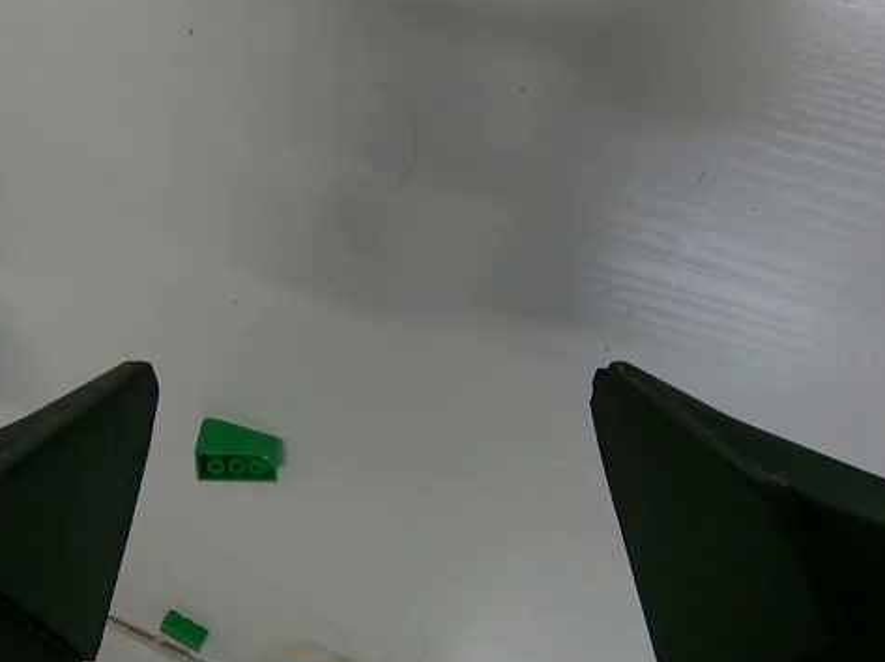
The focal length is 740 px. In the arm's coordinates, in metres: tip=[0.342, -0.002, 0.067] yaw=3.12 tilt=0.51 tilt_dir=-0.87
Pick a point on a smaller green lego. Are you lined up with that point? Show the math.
Smaller green lego: pixel (178, 627)
Spot straight below the gripper: (474, 219)
Offset right in the picture ≈ -0.142 m
Offset up in the picture ≈ -0.248 m
Picture right, in the arm's axes = (cos(yaw), sin(yaw)) = (cos(3.12), sin(3.12)) = (-1.000, 0.022)
Picture up, in the arm's axes = (-sin(yaw), cos(yaw)) = (-0.022, -1.000)
Move = offset right × picture right + offset up × picture up = -0.142 × (-1.000, 0.022) + (-0.248) × (-0.022, -1.000) = (0.147, 0.245) m
Goal = tip + move = (0.342, -0.002) + (0.147, 0.245) = (0.489, 0.243) m
Length of the move = √(0.147² + 0.245²) = 0.286 m
Lined up (within 0.02 m)? 0.286 ≥ 0.02, so no
